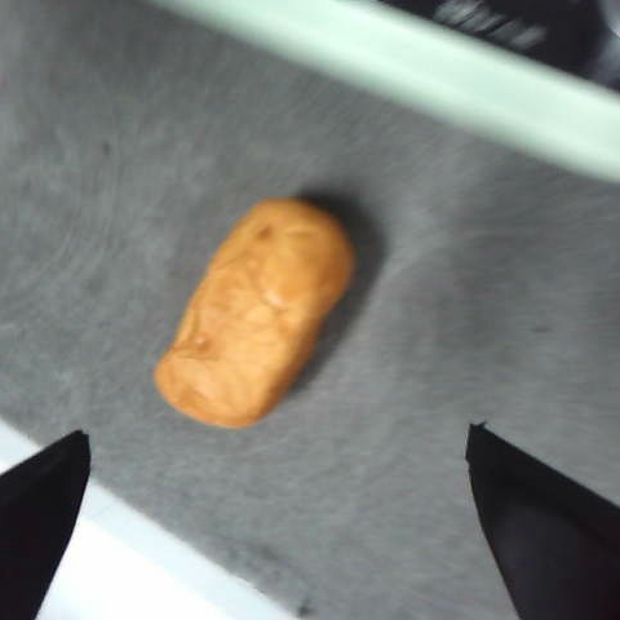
Prompt: What is the projected distance from the fingertips to the orange-brown potato located at 277,274 along the approach direction?
Response: 8.5cm

Prompt: Find the gripper displacement, left-right and up-down in the camera view, that aligns it with the orange-brown potato located at 277,274.
Response: 0.1cm to the left; 1.1cm up

